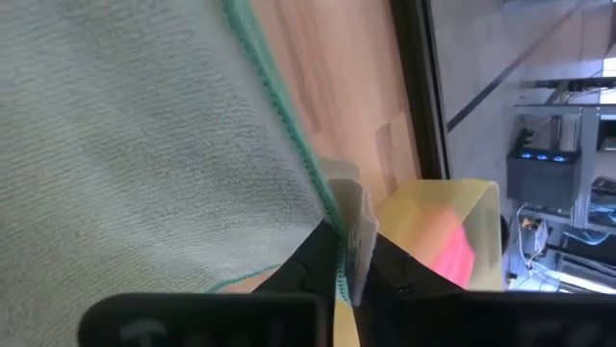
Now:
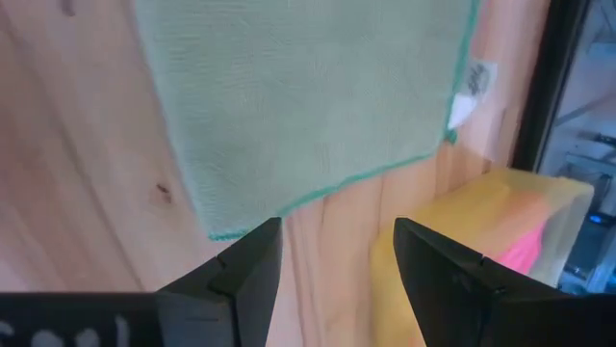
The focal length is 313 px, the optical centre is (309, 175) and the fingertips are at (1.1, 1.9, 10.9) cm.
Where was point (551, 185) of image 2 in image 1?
[456, 190]
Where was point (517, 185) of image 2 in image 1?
[423, 199]
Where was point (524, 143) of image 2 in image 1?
[423, 147]
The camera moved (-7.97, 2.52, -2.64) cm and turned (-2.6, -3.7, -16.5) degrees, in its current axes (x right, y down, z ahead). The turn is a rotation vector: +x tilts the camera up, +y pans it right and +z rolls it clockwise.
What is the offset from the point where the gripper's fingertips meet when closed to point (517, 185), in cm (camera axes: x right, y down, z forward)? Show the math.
Match in image 1: (423, 199)
Lens distortion: small
With the camera's turn undone = (423, 199) rotated by (2.6, 3.7, 16.5) degrees = (436, 220)
Disparity in x = 436 - 517 = -81 px
Pixels from centre = 436 - 309 = 127 px
Depth = (focal length × move right - pixels from centre × move ahead) / disparity = (313 × (-7.97) - 127 × (-2.64)) / (-81) = (-2494.61 - (-335.28)) / (-81) = -2159.33 / (-81) = 26.7 cm
Right of the camera ≈ 17.9 cm
Down from the camera ≈ 0.9 cm
Offset = (right, down, depth) - fingertips = (17.9, 0.9, 26.7) - (1.1, 1.9, 10.9) = (16.8, -1.0, 15.8) cm
If I closed now, would that point be between the fingertips? no
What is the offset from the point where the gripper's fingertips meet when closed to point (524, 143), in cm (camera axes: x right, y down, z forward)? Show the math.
Match in image 1: (423, 147)
Lens distortion: small
With the camera's turn undone = (423, 147) rotated by (2.6, 3.7, 16.5) degrees = (452, 169)
Disparity in x = 452 - 524 = -72 px
Pixels from centre = 452 - 309 = 143 px
Depth = (focal length × move right - pixels from centre × move ahead) / disparity = (313 × (-7.97) - 143 × (-2.64)) / (-72) = (-2494.61 - (-377.52)) / (-72) = -2117.09 / (-72) = 29.4 cm
Right of the camera ≈ 20.4 cm
Down from the camera ≈ -3.1 cm
Offset = (right, down, depth) - fingertips = (20.4, -3.1, 29.4) - (1.1, 1.9, 10.9) = (19.3, -5.0, 18.5) cm
If I closed now, would that point be between the fingertips? no
